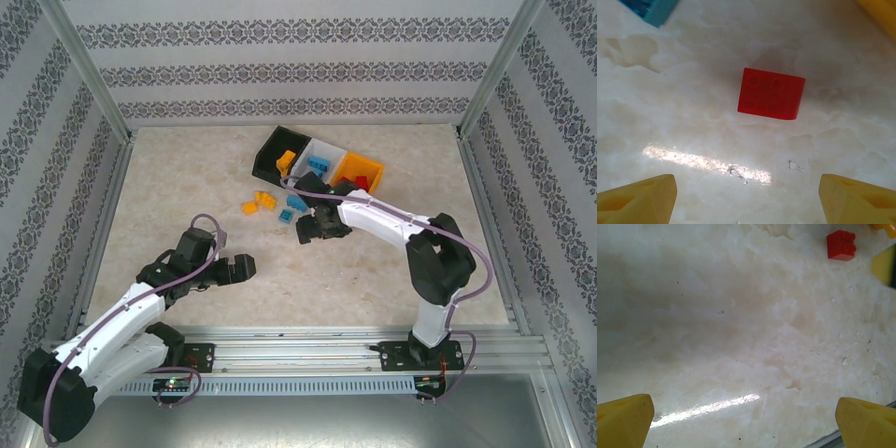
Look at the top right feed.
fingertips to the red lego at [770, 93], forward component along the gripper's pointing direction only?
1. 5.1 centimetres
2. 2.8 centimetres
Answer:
1. 5.1 centimetres
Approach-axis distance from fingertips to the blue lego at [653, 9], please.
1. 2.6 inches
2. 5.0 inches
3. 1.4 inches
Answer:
1. 2.6 inches
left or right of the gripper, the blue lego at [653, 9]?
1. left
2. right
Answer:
1. left
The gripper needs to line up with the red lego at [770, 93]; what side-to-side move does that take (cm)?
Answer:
1.6 centimetres right.
